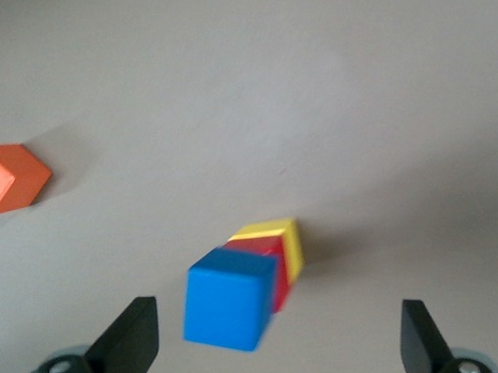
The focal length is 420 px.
From the end effector fingertips to the yellow cube at pixel (286, 238) it is 19 cm.
Along the tool axis, the blue block at pixel (228, 302) sits beyond the tool tip by 9 cm.
With respect to the gripper tips, the lateral displacement of the blue block at pixel (228, 302) is 4 cm to the left.
For the fingertips to be even with the red block at pixel (283, 280), the arm must advance 15 cm.
